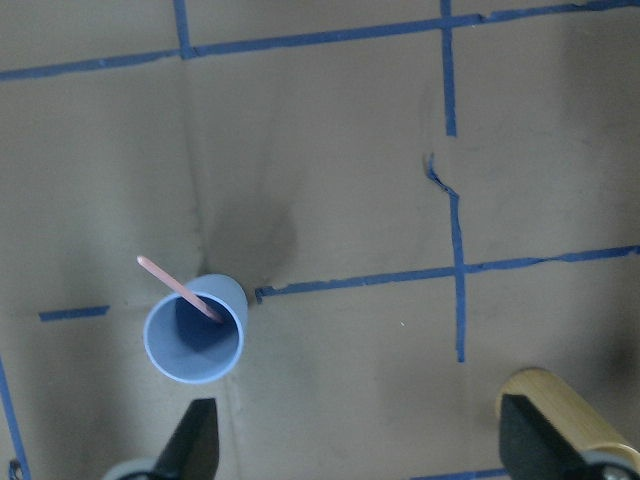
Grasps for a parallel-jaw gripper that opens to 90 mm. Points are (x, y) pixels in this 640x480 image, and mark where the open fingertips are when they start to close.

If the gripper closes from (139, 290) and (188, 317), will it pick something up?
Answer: Yes

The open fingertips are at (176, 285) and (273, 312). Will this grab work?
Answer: No

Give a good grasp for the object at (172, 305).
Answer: [[157, 295], [255, 306]]

